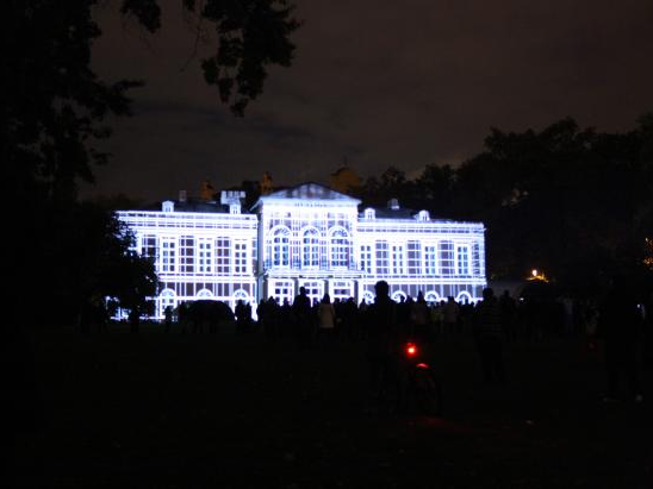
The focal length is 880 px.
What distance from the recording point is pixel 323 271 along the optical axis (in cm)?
6881

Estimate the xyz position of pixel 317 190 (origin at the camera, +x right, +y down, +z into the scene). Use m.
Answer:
(-0.71, -4.23, 69.37)

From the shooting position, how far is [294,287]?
69.1m

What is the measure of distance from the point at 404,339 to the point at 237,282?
197 feet

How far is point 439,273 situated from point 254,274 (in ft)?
51.3

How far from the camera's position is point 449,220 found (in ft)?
245

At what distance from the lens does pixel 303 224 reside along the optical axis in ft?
228

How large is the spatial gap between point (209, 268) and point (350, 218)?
39.2 feet

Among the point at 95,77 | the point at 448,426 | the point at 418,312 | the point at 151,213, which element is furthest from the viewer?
the point at 151,213

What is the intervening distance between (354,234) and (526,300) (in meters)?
35.2

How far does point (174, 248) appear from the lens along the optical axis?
6811 cm

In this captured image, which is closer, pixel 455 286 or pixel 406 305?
pixel 406 305

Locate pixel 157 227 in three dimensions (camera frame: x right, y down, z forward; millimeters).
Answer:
(-13004, -1287, 67795)

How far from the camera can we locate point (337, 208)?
70.1 m

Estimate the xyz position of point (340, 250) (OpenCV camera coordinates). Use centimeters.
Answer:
(109, 48, 7019)

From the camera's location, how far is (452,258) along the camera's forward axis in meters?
74.6

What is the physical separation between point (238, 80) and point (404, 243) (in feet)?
203

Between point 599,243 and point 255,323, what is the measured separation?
3654 cm

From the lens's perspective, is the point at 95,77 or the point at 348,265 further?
the point at 348,265

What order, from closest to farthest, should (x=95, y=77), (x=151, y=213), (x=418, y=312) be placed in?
1. (x=95, y=77)
2. (x=418, y=312)
3. (x=151, y=213)

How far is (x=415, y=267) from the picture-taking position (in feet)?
242

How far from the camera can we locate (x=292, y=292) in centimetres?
6931

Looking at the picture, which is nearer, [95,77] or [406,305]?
[406,305]
